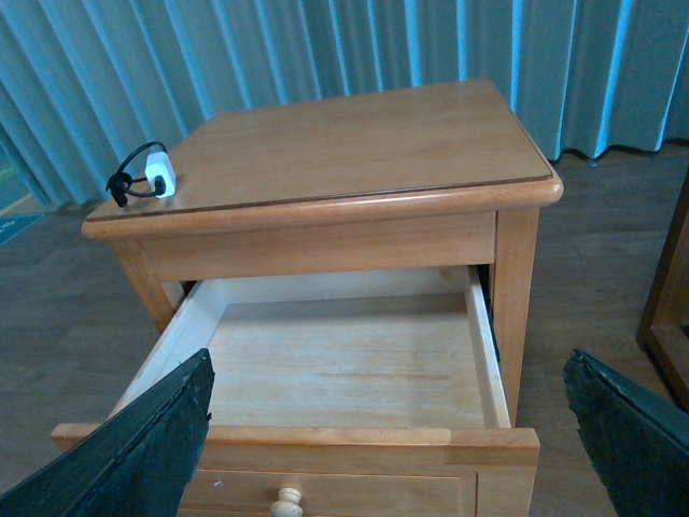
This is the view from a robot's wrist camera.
### In the gripper's frame of reference, is the drawer at pixel (357,397) up or down from the jaws' axis, and how much? Answer in a sentence.
In the end effector frame, the vertical misalignment between the approach axis and the drawer at pixel (357,397) is 271 mm down.

### The drawer at pixel (357,397): still ahead of the fingertips after they advance 300 mm in the direction they face?
No.

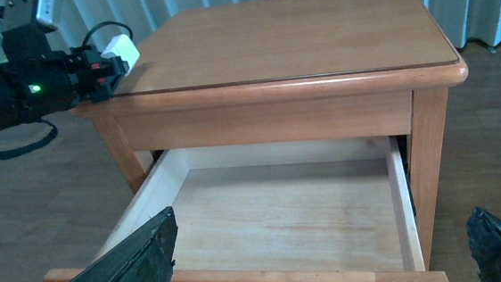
### In the gripper's frame of reference, is the drawer at pixel (298,244) up or down from the jaws' axis, and how much? Answer in a sentence.
In the end effector frame, the vertical misalignment between the approach axis and the drawer at pixel (298,244) is 270 mm down.

### The drawer at pixel (298,244): still ahead of the fingertips after they advance 100 mm in the direction they face?
Yes.

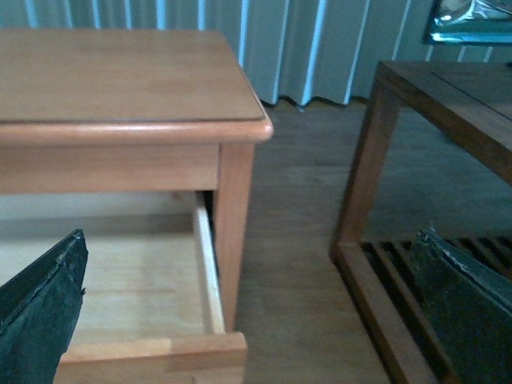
### In the gripper's frame of reference, is the drawer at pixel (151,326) up or down from the jaws' axis, and how much? Answer in a sentence.
In the end effector frame, the vertical misalignment between the approach axis and the drawer is 290 mm down.

### The drawer: still ahead of the fingertips after they advance 100 mm in the direction they face?
Yes.

